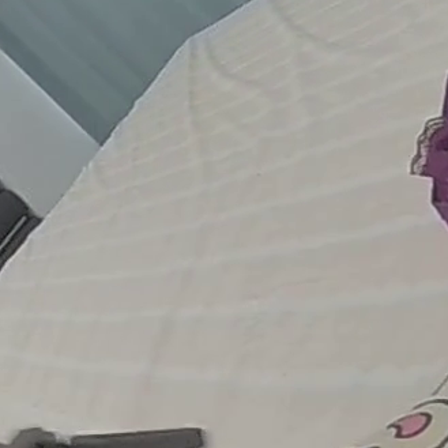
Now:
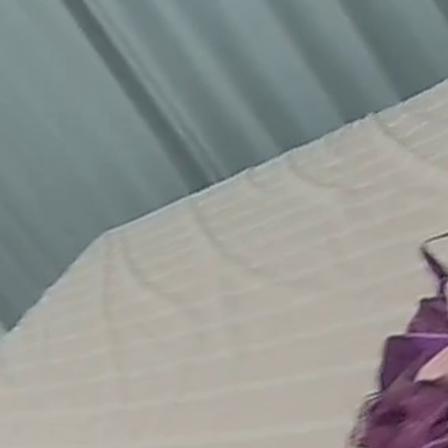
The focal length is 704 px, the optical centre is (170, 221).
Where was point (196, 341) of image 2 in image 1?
[277, 116]
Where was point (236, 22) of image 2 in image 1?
out of view
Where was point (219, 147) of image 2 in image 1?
out of view
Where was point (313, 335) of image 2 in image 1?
[388, 92]
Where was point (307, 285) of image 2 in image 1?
[382, 48]
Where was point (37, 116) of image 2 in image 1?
out of view
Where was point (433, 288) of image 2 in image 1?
out of view
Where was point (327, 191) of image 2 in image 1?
out of view
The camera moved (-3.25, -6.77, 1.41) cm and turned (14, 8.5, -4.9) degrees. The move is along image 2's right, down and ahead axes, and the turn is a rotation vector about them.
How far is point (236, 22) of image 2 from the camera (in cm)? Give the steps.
In image 1: out of view, so can't triangulate
Depth by eye ≈ 178.7 cm
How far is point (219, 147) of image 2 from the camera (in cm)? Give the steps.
In image 1: out of view, so can't triangulate
Depth by eye ≈ 203.5 cm
